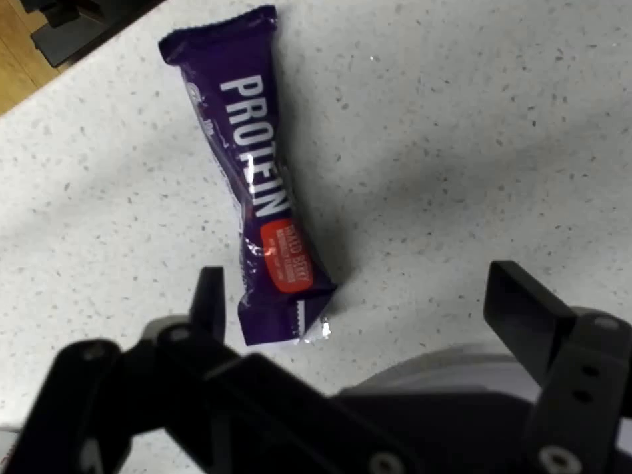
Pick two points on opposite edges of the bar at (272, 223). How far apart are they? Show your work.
True size ≈ 14.2 cm
Edge pixels: (215, 23), (305, 336)
Size in the image = √((305 - 215)² + (336 - 23)²) = 326 px
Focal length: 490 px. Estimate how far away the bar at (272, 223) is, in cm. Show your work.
Depth = focal length · true size / size in the image = 490 · 14.2 / 326 = 21.3 cm
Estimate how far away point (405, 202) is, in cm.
23.8
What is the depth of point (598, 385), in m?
0.085
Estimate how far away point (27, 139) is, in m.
0.220
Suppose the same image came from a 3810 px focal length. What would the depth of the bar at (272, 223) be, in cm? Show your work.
Depth = focal length · true size / size in the image = 3810 · 14.2 / 326 = 166.0 cm
